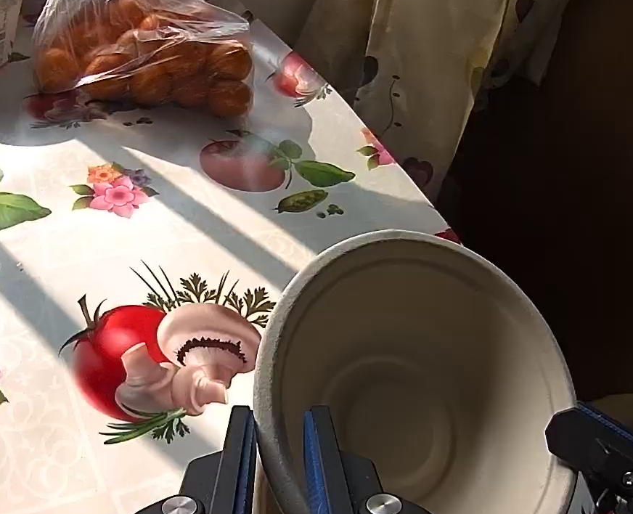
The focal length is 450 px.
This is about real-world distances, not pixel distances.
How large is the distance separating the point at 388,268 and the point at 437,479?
3.59 inches

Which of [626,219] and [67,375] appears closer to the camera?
[67,375]

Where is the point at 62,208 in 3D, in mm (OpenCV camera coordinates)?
(-159, -34, 248)

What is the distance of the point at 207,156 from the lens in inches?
13.23

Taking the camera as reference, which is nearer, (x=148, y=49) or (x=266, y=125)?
(x=148, y=49)

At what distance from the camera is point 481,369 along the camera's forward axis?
0.179 metres

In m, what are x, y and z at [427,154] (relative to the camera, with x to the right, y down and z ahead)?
(0.148, -0.137, 0.570)

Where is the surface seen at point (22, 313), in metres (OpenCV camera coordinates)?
(-0.151, 0.026, 0.192)

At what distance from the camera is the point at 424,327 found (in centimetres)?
18.2

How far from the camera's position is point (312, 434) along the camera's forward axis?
0.104 m

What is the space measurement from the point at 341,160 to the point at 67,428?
31.2 cm

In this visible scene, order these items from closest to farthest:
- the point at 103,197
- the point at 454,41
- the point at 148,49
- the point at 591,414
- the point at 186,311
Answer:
the point at 591,414 → the point at 186,311 → the point at 103,197 → the point at 148,49 → the point at 454,41

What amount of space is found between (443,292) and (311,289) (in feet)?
0.211

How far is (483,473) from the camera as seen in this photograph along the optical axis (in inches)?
6.28

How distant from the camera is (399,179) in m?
0.380

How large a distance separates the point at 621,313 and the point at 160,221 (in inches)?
37.19

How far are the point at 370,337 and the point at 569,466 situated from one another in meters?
0.096

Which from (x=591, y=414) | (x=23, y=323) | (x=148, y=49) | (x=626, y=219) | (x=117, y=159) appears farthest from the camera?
(x=626, y=219)

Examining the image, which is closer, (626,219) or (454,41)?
(454,41)

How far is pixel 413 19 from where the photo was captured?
489 mm

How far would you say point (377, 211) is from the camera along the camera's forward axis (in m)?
0.366

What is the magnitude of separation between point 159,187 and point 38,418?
17.8 cm

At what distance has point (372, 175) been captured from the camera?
0.386 m
